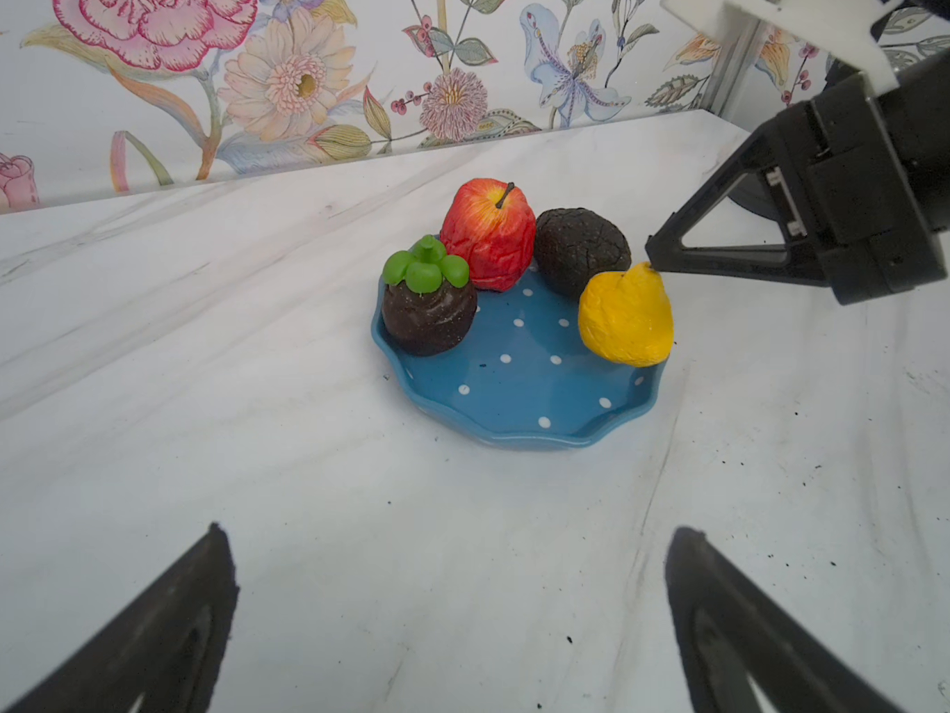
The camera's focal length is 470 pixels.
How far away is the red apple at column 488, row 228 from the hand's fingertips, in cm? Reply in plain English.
The separation between the fingertips and the red apple at column 488, row 228 measures 22.5 centimetres.
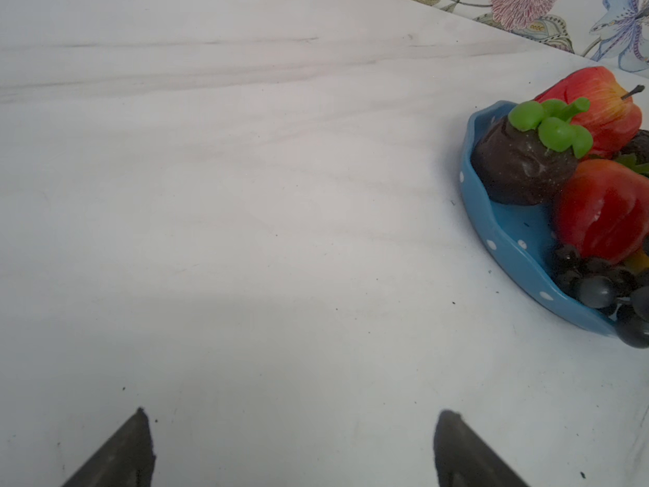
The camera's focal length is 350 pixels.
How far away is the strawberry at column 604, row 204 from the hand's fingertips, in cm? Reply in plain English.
The separation between the fingertips and the strawberry at column 604, row 204 measures 23.4 centimetres.
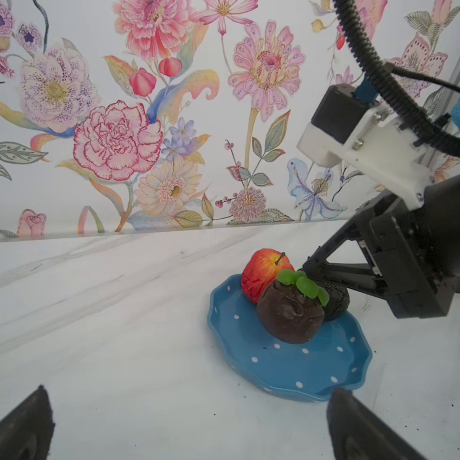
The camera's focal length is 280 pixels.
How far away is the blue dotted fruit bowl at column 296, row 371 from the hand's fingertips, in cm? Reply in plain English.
The separation between the fingertips and the blue dotted fruit bowl at column 296, row 371 measures 25.7 centimetres.
